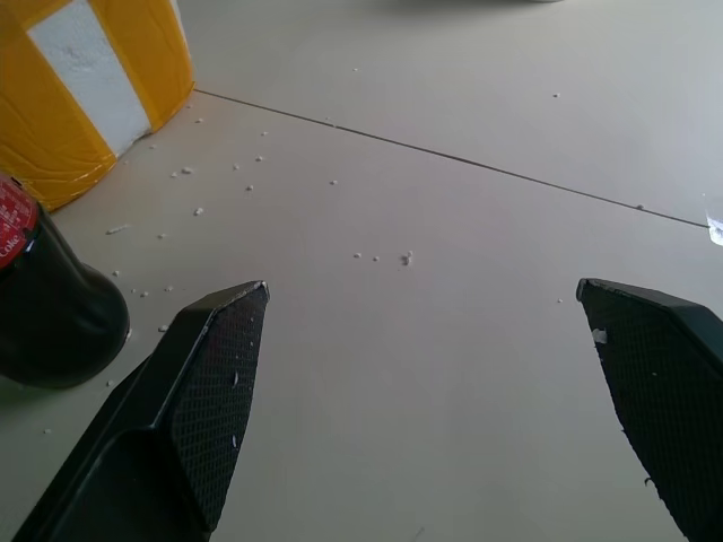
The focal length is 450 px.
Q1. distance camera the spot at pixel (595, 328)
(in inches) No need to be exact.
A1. roughly 4 inches

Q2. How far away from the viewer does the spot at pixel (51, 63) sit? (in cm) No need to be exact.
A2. roughly 22 centimetres

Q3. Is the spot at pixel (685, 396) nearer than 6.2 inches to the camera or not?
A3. yes

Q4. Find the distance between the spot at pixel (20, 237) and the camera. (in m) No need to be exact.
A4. roughly 0.15 metres

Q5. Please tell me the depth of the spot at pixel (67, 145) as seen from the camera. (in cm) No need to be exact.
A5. roughly 24 centimetres

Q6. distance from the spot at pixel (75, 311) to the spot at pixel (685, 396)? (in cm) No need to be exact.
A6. roughly 20 centimetres

